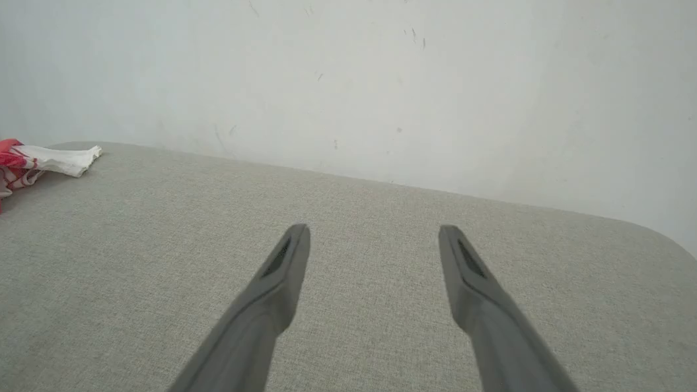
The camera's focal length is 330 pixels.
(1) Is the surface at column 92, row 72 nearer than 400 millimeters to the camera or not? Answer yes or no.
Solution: No.
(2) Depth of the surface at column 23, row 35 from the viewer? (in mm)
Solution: 775
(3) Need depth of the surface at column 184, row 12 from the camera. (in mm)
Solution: 635
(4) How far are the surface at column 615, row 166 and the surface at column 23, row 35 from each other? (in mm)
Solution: 1254
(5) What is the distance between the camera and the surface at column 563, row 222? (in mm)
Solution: 416
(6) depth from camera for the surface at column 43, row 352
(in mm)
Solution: 248
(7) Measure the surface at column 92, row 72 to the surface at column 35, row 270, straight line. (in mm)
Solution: 624
